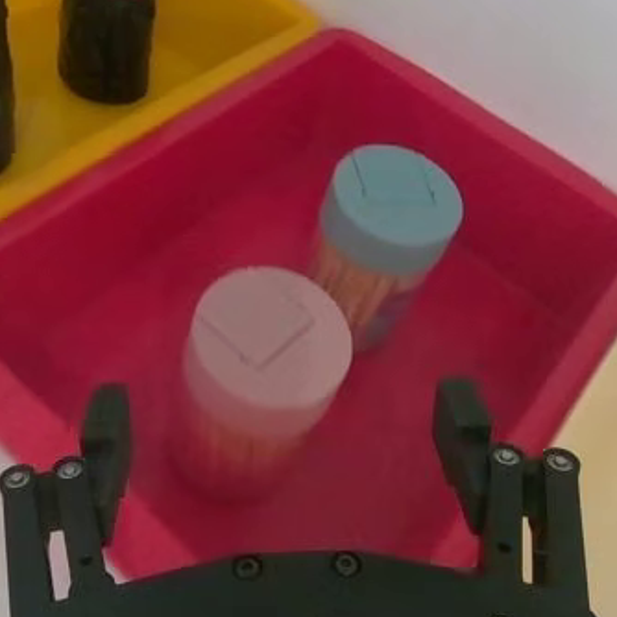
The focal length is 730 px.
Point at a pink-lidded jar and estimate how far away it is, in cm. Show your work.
Position in the image: (266, 362)
Edge pixels: (184, 349), (320, 417)
Size in pixels = sqrt((320 - 184)**2 + (417 - 349)**2) = 152 px
Actual size ~ 4.4 cm
Depth = focal length * actual size / size in pixels = 730 * 4.4 / 152 = 21.1 cm
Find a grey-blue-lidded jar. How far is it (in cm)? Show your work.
Position in the image: (392, 209)
Edge pixels: (323, 207), (426, 276)
Size in pixels = sqrt((426 - 323)**2 + (276 - 207)**2) = 124 px
Actual size ~ 4.5 cm
Depth = focal length * actual size / size in pixels = 730 * 4.5 / 124 = 26.5 cm
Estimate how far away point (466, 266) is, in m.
0.340
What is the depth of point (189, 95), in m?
0.296
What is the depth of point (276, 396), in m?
0.204
